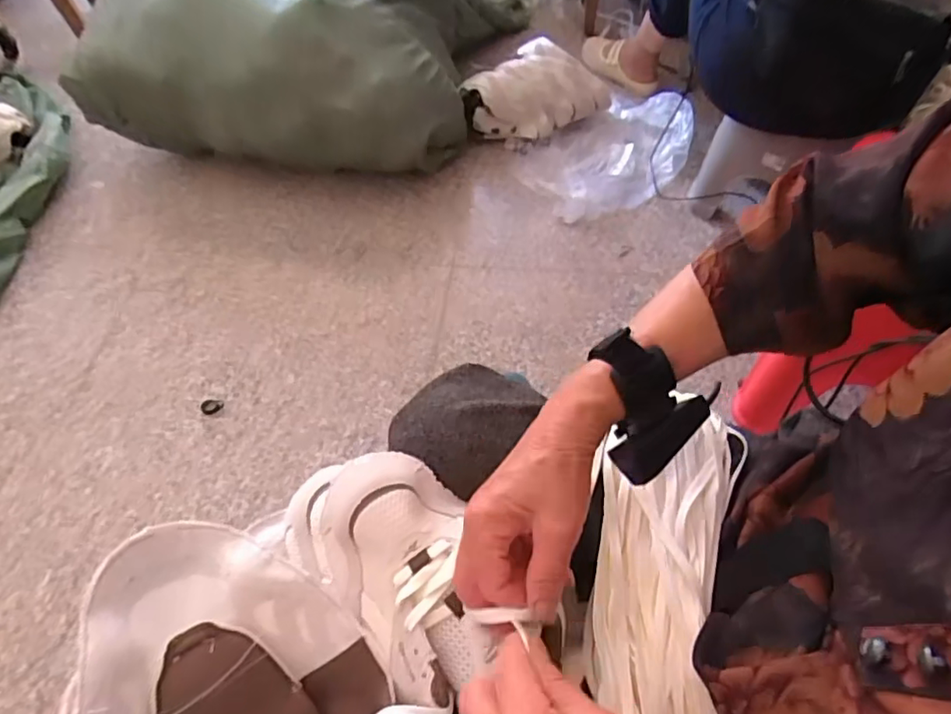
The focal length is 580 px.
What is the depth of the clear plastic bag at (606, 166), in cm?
125.8
